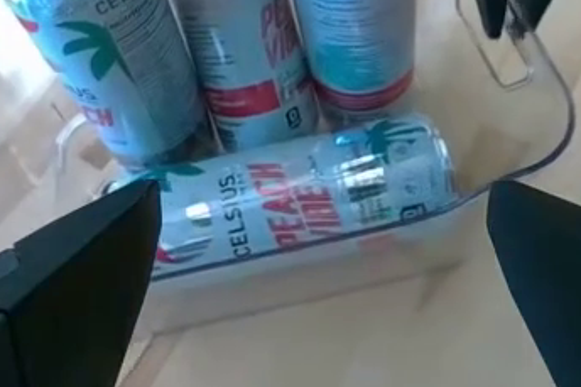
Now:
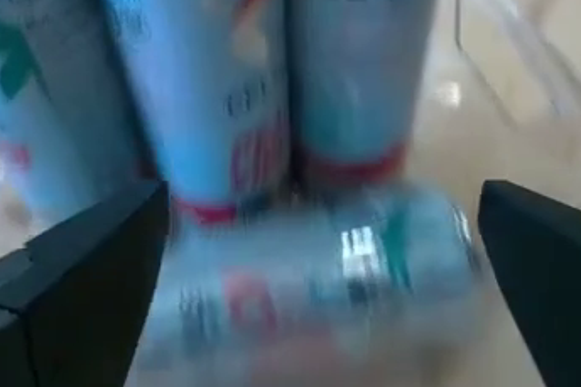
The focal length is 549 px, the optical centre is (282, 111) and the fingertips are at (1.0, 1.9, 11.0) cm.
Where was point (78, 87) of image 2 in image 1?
[149, 62]
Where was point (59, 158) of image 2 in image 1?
[137, 119]
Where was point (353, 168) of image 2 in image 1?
[365, 98]
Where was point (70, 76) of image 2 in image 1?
[142, 56]
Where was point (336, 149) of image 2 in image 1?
[346, 86]
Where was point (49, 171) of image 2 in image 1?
[127, 128]
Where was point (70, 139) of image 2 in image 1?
[143, 104]
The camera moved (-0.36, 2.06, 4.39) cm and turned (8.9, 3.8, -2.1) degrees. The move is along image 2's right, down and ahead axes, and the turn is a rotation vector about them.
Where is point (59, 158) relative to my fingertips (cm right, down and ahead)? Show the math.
In image 1: (137, 119)
Lens distortion: small
Corrected for the turn = (137, 119) rotated by (-8.9, -3.8, 2.1) degrees = (93, 200)
Disparity in y = 200 - 158 = 42 px
Pixels from centre = 200 - 111 = 89 px
Depth = (focal length × move down - pixels from centre × move ahead) / disparity = (549 × 2.06 - 89 × 4.39) / 42 = (1130.94 - 390.71) / 42 = 740.23 / 42 = 17.6 cm
Right of the camera = (x - centre x) × depth / focal length = (59 - 282) × 17.6 / 549 = -7.1 cm
Down from the camera = (y - centre y) × depth / focal length = (158 - 111) × 17.6 / 549 = 1.5 cm
Offset = (right, down, depth) - fingertips = (-7.1, 1.5, 17.6) - (1.0, 1.9, 11.0) = (-8.1, -0.4, 6.6) cm
If I closed now, would that point be between the fingertips? no
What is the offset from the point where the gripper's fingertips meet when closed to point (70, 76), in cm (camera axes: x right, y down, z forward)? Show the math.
In image 1: (142, 56)
Lens distortion: small
Corrected for the turn = (142, 56) rotated by (-8.9, -3.8, 2.1) degrees = (104, 135)
Disparity in y = 135 - 76 = 59 px
Pixels from centre = 135 - 111 = 24 px
Depth = (focal length × move down - pixels from centre × move ahead) / disparity = (549 × 2.06 - 24 × 4.39) / 59 = (1130.94 - 105.36) / 59 = 1025.58 / 59 = 17.4 cm
Right of the camera = (x - centre x) × depth / focal length = (70 - 282) × 17.4 / 549 = -6.7 cm
Down from the camera = (y - centre y) × depth / focal length = (76 - 111) × 17.4 / 549 = -1.1 cm
Offset = (right, down, depth) - fingertips = (-6.7, -1.1, 17.4) - (1.0, 1.9, 11.0) = (-7.7, -3.0, 6.4) cm
If I closed now, would that point be between the fingertips? no
